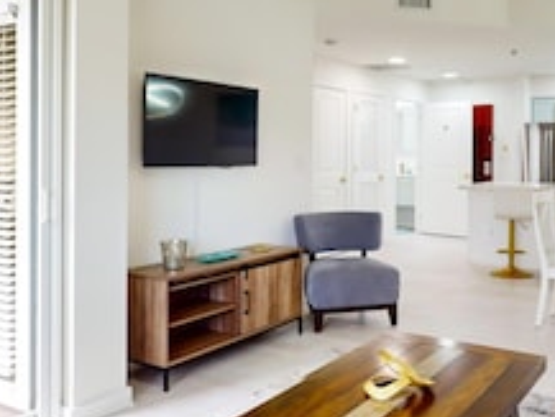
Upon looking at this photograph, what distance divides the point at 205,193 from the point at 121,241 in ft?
3.38

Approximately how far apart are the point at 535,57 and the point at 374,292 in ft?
12.6

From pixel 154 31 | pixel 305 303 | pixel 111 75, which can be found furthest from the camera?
pixel 305 303

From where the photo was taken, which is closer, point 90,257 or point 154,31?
point 90,257

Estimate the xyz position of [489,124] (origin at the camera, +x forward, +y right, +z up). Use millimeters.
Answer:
(8746, 3082, 1221)

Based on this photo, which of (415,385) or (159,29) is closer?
(415,385)

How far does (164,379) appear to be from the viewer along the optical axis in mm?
3537

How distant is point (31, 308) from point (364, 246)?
7.79ft

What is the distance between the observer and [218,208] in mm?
4303

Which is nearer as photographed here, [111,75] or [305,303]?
[111,75]

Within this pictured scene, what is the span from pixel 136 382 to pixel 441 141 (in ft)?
21.8

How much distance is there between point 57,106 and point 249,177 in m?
1.74

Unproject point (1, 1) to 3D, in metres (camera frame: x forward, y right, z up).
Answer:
(3.12, -1.25, 0.98)

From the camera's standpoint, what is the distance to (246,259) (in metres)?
3.99

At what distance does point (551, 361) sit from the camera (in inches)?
145

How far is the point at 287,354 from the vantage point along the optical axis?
4.06 m

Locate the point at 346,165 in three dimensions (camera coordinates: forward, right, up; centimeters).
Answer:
(807, 93, 58)

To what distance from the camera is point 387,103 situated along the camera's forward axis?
347 inches

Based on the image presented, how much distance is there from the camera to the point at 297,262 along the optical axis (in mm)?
4332

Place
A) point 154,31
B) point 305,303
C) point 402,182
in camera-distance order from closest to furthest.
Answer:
point 154,31 < point 305,303 < point 402,182

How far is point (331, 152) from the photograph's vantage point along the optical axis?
7.77 metres

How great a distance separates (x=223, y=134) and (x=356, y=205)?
4.48 meters

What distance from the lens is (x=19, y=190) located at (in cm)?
310
